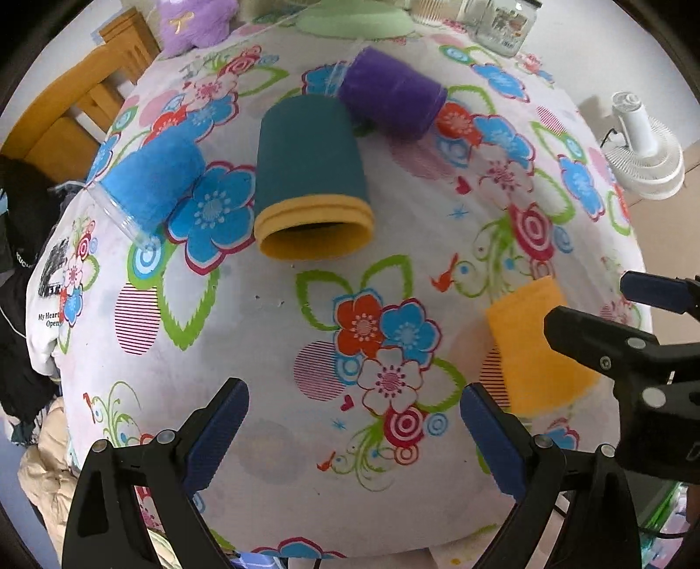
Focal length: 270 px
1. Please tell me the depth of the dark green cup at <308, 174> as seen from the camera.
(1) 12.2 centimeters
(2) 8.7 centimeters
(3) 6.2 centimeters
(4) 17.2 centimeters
(1) 12.2 centimeters
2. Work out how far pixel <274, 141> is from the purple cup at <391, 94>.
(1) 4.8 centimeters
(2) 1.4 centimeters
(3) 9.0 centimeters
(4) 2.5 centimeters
(3) 9.0 centimeters
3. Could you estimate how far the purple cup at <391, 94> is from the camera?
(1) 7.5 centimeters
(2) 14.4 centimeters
(2) 14.4 centimeters
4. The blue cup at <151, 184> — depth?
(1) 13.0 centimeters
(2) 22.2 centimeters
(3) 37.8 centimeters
(1) 13.0 centimeters
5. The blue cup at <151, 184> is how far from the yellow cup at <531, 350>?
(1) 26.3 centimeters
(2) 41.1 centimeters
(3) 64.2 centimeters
(1) 26.3 centimeters
